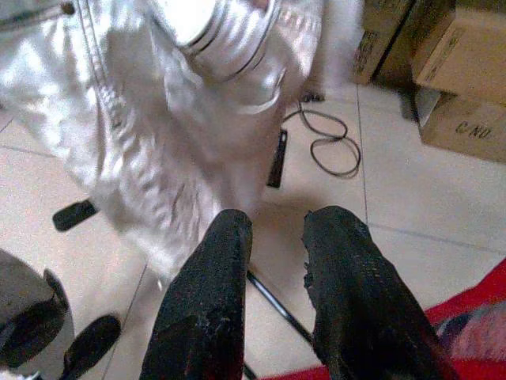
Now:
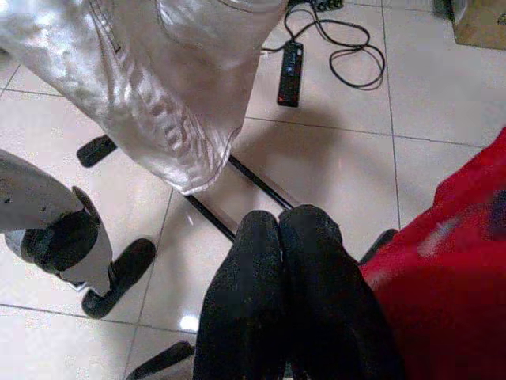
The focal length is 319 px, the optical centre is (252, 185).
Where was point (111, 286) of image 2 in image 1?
[64, 372]
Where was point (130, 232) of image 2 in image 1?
[96, 305]
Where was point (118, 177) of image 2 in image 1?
[93, 245]
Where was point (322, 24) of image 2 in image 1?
[305, 114]
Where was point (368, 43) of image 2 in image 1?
[345, 136]
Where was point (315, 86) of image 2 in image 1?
[296, 170]
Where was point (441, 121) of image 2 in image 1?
[411, 213]
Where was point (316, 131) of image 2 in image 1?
[295, 213]
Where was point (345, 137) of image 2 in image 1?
hidden
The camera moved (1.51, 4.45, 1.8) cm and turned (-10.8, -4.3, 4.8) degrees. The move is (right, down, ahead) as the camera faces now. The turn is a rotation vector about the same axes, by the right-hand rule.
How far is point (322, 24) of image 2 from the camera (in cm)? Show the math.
Match in image 1: (305, 114)
Lens distortion: small
Without the rotation = (305, 114) rotated by (10.8, 4.3, -4.8) degrees = (325, 40)
Shift in y = 40 − 24 = 16 px
Pixels from centre = 40 − 185 = -145 px
Depth = (focal length × move down − pixels from centre × move ahead) ÷ shift = (319 × 4.45 − (-145) × 1.8) ÷ 16 = (1419.55 − (-261)) ÷ 16 = 1680.55 ÷ 16 = 105.0 cm
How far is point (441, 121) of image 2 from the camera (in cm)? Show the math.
Match in image 1: (411, 213)
Lens distortion: small
Without the rotation = (411, 213) rotated by (10.8, 4.3, -4.8) degrees = (442, 138)
Shift in y = 138 − 121 = 17 px
Pixels from centre = 138 − 185 = -47 px
Depth = (focal length × move down − pixels from centre × move ahead) ÷ shift = (319 × 4.45 − (-47) × 1.8) ÷ 17 = (1419.55 − (-84.6)) ÷ 17 = 1504.15 ÷ 17 = 88.5 cm
